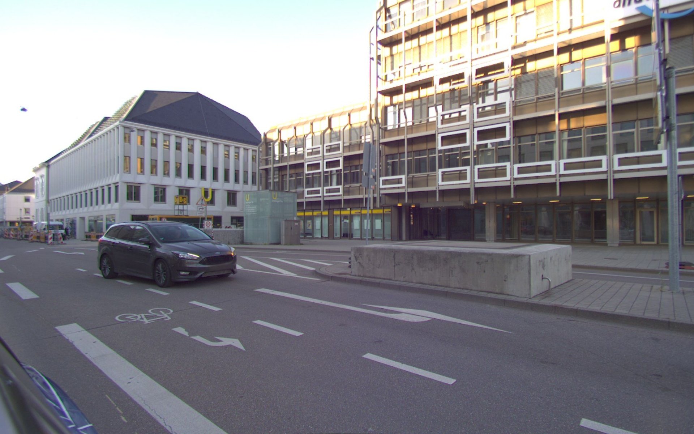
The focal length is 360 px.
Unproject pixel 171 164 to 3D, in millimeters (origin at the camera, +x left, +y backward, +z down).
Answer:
(21105, -44718, -6199)

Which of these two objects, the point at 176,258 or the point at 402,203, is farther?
the point at 402,203

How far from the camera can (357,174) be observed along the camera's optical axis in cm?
4023

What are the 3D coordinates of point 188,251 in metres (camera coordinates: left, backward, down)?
(3.50, -8.25, 0.79)

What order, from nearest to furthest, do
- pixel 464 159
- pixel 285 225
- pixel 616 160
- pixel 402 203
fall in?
pixel 616 160, pixel 285 225, pixel 402 203, pixel 464 159

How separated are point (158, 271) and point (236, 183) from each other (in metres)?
56.8

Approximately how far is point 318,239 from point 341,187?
643 cm

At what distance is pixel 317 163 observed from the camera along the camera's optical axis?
36.3 meters

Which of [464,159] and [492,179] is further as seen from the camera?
[464,159]

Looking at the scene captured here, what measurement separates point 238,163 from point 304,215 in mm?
18414

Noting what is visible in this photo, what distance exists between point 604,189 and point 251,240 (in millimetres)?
23828

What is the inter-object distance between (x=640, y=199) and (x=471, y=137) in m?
12.8

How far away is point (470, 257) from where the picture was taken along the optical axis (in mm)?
6572

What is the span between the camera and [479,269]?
644 centimetres

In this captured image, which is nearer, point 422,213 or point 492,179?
point 492,179

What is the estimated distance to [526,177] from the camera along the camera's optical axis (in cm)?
2248

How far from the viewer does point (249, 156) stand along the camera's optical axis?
5317 cm

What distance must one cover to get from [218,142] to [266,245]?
2770 cm

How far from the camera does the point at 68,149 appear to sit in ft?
204

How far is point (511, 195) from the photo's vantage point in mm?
23827

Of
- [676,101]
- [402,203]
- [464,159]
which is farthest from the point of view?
[464,159]

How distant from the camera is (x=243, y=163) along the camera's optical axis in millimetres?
52395

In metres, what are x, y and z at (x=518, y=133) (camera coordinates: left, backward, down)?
(-11.61, -23.63, -5.23)
